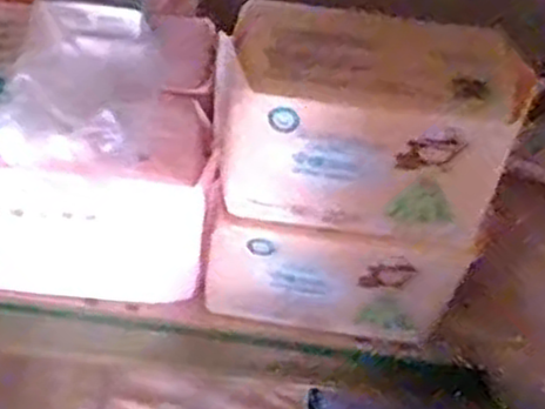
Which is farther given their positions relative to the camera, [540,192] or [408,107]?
[540,192]

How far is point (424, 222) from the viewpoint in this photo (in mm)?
587

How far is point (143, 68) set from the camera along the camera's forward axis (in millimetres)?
625

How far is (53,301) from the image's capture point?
66.4cm

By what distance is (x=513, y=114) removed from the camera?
534 millimetres

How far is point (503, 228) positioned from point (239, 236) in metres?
0.177

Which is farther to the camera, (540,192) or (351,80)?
(540,192)

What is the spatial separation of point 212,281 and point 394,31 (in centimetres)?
22.1

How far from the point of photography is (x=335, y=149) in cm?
53.7

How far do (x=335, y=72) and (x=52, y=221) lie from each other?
0.711 ft

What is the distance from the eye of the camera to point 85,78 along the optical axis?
614 millimetres

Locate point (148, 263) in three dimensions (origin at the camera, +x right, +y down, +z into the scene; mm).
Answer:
(-90, 43, 639)

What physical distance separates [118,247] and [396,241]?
0.192 metres

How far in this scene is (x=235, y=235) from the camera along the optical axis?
60.4cm

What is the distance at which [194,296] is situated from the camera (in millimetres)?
661

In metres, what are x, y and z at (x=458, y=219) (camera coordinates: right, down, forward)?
(0.117, 0.010, 0.582)

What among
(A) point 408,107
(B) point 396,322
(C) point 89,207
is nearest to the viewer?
(A) point 408,107

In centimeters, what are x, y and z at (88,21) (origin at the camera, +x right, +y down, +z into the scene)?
(-12.7, -12.5, 61.7)

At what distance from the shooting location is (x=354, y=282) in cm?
62.9

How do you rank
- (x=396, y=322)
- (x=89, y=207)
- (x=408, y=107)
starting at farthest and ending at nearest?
(x=396, y=322), (x=89, y=207), (x=408, y=107)

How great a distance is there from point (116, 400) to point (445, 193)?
447mm

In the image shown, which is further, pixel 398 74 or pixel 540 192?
pixel 540 192

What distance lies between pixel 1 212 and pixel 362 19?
10.43 inches
